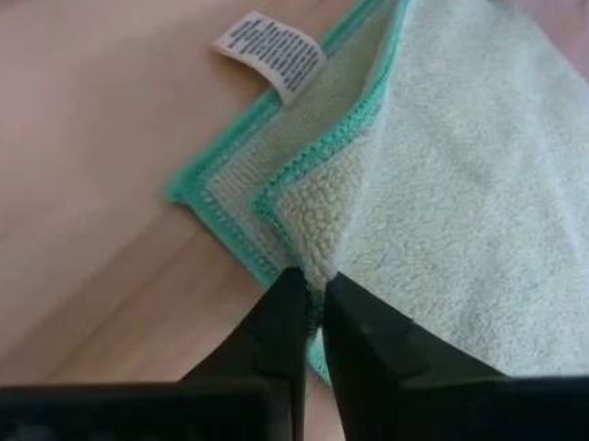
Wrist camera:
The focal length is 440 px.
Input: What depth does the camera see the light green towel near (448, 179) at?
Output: approximately 6.1 inches
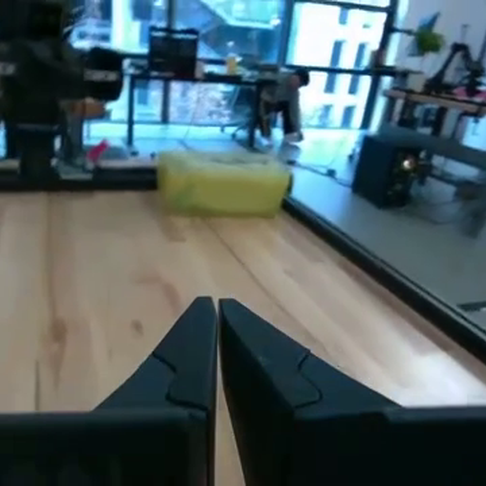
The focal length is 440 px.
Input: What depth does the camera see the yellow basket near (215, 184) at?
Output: approximately 24.2 inches
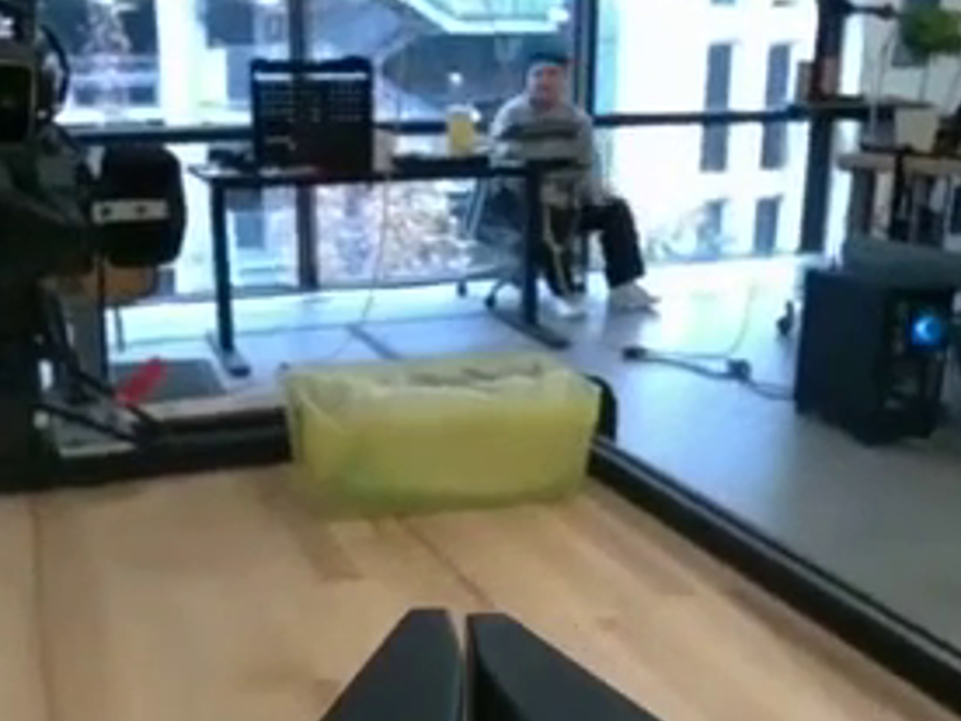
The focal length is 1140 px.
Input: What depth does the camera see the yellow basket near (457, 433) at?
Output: approximately 26.5 inches
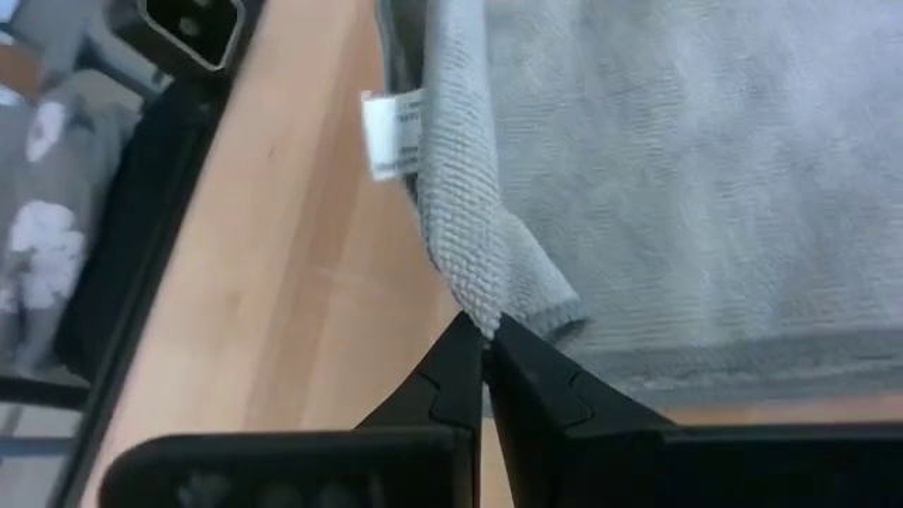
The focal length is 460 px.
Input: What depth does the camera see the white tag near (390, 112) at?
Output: approximately 4.5 inches
